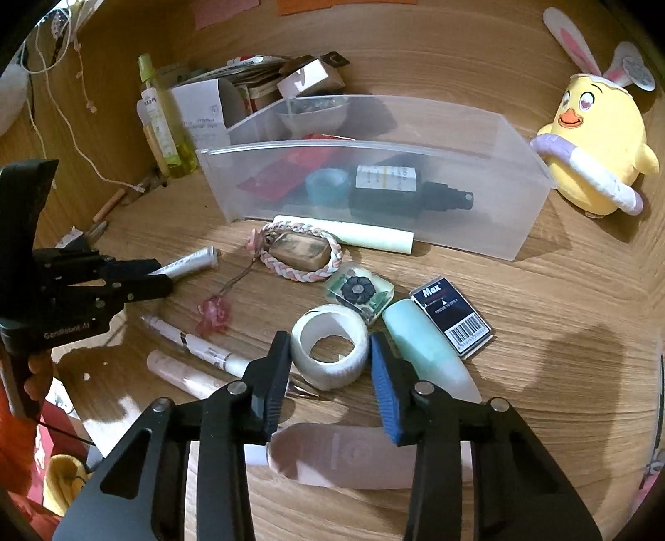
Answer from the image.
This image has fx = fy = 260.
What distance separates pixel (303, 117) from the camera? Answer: 27.7 centimetres.
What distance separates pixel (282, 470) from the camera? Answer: 8.7 centimetres.
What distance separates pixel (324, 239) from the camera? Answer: 17.9 centimetres.
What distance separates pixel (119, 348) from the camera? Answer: 15.0 centimetres.
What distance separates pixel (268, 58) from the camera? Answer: 24.0 centimetres.
